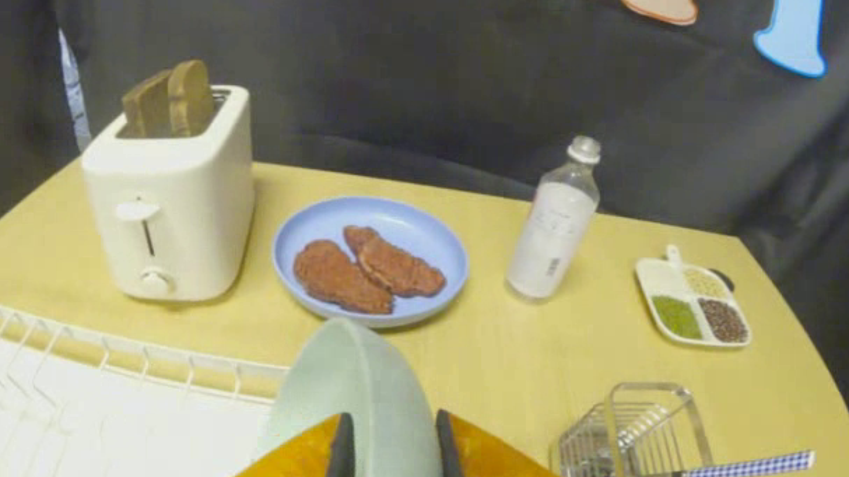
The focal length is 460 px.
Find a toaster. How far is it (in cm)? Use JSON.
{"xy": [171, 183], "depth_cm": 32.9}
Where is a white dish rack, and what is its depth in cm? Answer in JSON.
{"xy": [72, 428], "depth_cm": 25.4}
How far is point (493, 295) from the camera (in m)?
0.484
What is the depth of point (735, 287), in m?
0.569
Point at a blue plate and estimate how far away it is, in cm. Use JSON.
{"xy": [395, 218], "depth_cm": 55.8}
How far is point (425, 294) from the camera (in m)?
0.453
